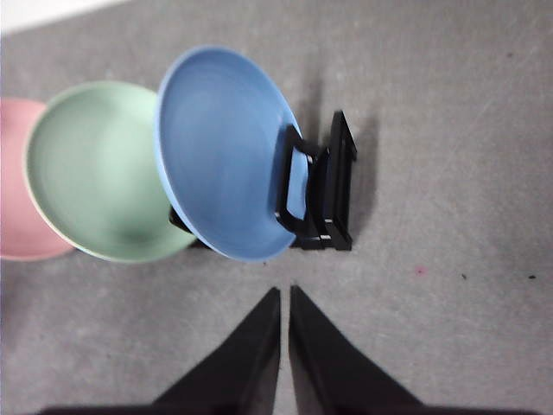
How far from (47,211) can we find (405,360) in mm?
352

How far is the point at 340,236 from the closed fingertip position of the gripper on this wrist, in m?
0.242

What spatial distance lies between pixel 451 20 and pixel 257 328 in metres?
0.495

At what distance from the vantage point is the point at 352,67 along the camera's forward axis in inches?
19.26

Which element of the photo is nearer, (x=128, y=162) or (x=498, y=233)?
(x=498, y=233)

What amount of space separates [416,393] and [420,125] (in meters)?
0.265

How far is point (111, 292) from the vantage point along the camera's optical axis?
47.3cm

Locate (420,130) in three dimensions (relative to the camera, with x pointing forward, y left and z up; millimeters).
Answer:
(422, -148, 81)

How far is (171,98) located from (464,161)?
28.5 cm

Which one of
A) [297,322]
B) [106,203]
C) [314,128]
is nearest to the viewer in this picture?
[297,322]

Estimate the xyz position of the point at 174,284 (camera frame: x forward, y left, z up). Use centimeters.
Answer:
(44.7, 12.5, -8.9)

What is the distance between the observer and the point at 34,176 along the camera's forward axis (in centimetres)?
37.0

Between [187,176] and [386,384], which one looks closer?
[386,384]

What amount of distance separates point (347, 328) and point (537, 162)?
23.6 centimetres

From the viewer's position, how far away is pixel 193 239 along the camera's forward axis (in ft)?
1.379

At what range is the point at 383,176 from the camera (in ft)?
1.364

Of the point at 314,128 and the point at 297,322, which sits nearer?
the point at 297,322

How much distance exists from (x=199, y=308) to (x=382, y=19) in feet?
1.384

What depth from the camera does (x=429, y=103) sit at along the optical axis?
431 mm

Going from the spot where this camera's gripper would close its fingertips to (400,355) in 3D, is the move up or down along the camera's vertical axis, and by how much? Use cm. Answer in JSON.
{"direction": "down", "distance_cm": 10.1}

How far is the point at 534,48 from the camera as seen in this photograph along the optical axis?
414 millimetres

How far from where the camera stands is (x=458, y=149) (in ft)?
1.309

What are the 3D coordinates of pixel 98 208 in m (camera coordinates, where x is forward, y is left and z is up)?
(0.415, 0.196, -0.003)

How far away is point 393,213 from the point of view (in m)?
0.395

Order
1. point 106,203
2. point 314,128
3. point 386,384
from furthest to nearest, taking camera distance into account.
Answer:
point 314,128 → point 106,203 → point 386,384

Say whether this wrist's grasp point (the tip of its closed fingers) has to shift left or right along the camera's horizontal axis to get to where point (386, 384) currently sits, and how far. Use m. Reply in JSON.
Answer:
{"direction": "right", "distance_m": 0.018}

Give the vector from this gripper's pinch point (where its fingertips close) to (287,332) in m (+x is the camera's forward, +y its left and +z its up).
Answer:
(0.259, -0.003, -0.094)
